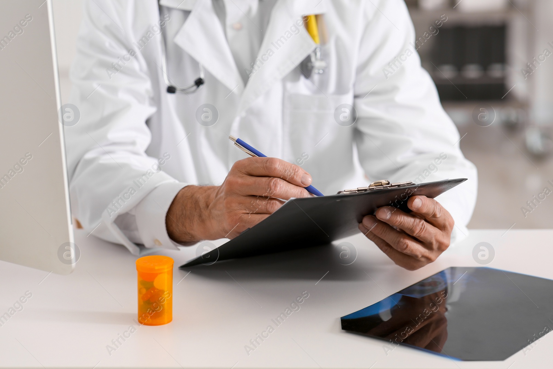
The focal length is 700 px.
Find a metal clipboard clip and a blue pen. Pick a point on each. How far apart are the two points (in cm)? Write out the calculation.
Metal clipboard clip: pixel (377, 186), depth ≈ 75.6 cm
Blue pen: pixel (260, 154), depth ≈ 79.7 cm
Gap in the image plane ≈ 13.2 cm
Depth gap = 79.7 − 75.6 = 4.1 cm
Distance = √(gap in the image plane² + depth gap²) = √(13.2² + 4.1²) = 13.8 cm
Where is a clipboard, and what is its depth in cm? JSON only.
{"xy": [319, 220], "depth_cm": 72.9}
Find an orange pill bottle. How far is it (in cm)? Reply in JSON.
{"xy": [155, 290], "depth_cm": 66.8}
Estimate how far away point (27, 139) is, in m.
0.66
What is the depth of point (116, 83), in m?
1.00
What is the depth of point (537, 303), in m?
0.70
